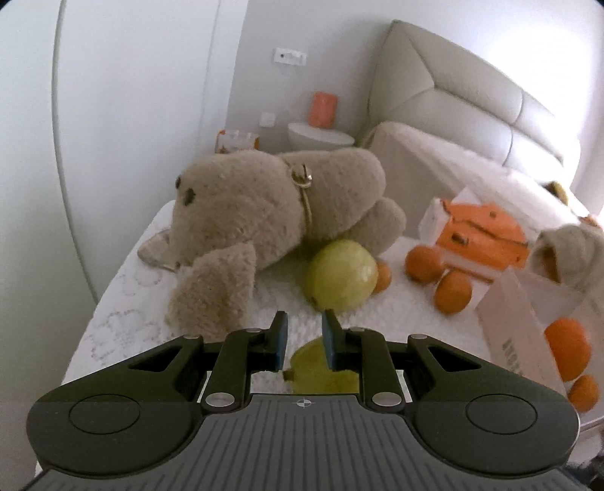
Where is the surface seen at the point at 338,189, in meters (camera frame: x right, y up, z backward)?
(0.028, 0.049, -0.222)

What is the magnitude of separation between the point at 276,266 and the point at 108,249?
48.8 centimetres

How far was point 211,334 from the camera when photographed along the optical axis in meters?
0.17

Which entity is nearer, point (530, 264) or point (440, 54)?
point (530, 264)

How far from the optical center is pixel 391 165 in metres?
1.05

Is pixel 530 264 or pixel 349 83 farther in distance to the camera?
pixel 349 83

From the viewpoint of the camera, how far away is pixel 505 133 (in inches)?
49.48

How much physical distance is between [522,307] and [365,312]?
0.16 metres

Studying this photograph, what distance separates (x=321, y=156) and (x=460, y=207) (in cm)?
21.3

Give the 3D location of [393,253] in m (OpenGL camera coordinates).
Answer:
(0.110, -0.004, -0.333)

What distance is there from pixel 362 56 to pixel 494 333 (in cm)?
148.6

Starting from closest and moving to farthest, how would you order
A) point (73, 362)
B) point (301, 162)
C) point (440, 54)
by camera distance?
point (73, 362) < point (301, 162) < point (440, 54)

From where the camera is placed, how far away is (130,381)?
61 millimetres

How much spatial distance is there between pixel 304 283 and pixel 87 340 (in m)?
0.20

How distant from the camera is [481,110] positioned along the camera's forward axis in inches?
47.79

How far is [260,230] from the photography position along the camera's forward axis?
0.20m

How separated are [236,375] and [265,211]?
13.9cm

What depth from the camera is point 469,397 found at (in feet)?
0.18

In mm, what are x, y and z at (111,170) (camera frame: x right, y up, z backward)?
(-404, 168, -481)

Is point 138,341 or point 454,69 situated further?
point 454,69

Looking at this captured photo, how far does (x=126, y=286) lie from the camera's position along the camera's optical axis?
0.20 m

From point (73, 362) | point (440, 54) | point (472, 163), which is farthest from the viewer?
point (440, 54)

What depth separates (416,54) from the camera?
1.06 meters
